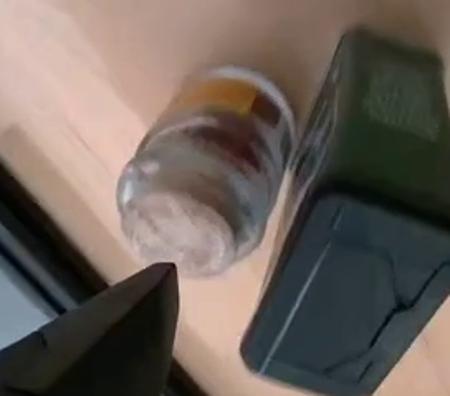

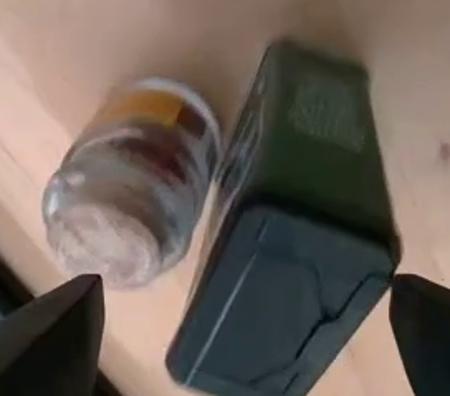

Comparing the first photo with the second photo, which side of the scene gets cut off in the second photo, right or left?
Left.
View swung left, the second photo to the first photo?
Yes.
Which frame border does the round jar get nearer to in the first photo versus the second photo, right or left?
Right.
